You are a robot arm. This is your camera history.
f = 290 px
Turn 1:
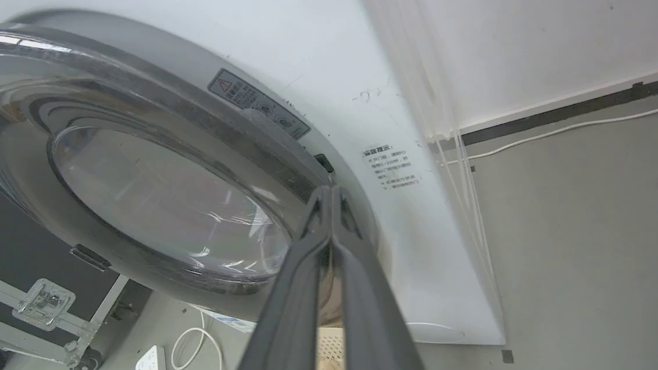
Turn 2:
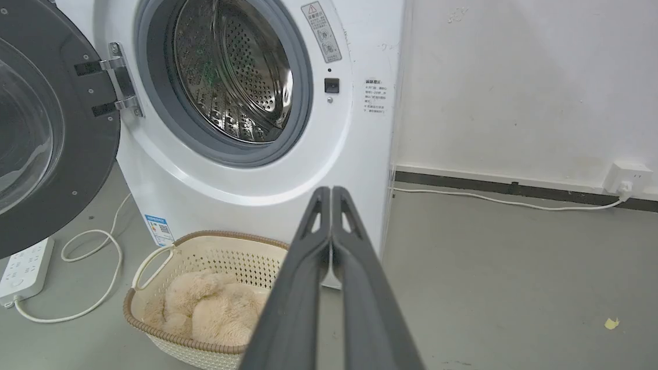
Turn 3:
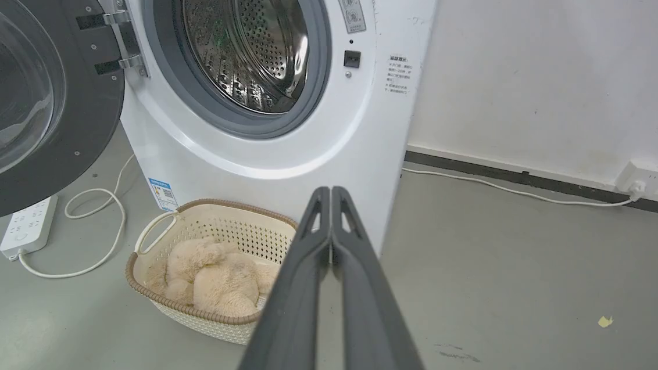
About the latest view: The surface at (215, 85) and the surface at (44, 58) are 27.3 cm apart.
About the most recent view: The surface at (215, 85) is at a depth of 59.1 cm.
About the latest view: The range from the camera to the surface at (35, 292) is 60.1 cm.
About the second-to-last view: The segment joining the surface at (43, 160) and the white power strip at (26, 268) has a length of 51.0 cm.
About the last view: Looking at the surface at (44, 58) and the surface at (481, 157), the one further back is the surface at (481, 157).
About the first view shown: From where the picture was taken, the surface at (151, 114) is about 15.0 cm away.
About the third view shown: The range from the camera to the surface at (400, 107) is 38.8 cm.
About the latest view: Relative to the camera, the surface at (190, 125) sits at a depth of 57.0 cm.
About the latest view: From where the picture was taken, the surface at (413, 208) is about 86.4 cm away.
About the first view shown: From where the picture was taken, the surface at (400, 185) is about 22.4 cm away.
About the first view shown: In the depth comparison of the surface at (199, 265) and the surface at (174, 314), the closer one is the surface at (199, 265).
